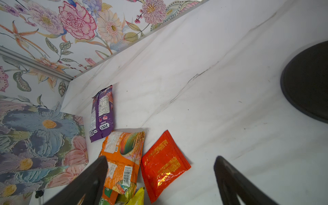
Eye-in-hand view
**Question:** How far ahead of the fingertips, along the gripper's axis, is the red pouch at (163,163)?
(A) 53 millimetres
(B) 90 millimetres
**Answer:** B

